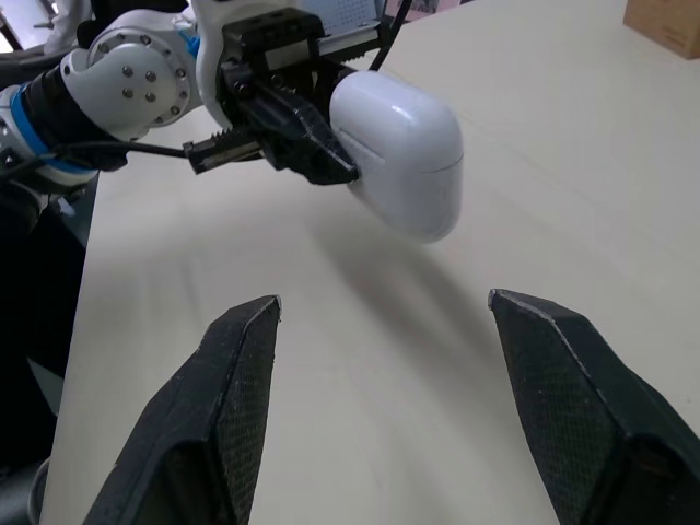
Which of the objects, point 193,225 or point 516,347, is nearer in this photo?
point 516,347

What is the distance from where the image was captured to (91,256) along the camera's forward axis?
39.5cm

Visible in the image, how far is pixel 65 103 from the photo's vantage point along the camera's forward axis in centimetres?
24.0

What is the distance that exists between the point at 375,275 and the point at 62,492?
226 millimetres

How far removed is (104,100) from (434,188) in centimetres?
21.2

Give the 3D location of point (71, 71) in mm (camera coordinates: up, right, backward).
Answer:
(105, -150, -230)

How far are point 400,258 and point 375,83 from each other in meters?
0.182

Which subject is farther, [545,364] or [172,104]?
[172,104]

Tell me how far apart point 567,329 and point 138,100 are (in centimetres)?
25.2

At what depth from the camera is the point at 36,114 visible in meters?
0.244

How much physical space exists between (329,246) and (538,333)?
0.258m

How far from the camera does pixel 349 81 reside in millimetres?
145

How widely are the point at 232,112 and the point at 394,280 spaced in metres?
0.153

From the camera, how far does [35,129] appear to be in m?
0.248

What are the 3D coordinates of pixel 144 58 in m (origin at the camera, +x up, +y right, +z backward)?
(0.110, -0.109, -0.228)

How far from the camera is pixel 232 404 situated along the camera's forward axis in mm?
66

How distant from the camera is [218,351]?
0.071 metres

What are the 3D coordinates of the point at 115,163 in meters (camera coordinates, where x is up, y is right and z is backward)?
(0.065, -0.149, -0.273)

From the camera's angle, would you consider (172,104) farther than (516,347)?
Yes

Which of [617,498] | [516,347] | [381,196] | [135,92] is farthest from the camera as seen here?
[135,92]

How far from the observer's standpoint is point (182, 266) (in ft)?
1.171

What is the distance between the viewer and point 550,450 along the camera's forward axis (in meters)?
0.074

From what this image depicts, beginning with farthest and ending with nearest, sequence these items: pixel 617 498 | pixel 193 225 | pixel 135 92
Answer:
1. pixel 193 225
2. pixel 135 92
3. pixel 617 498
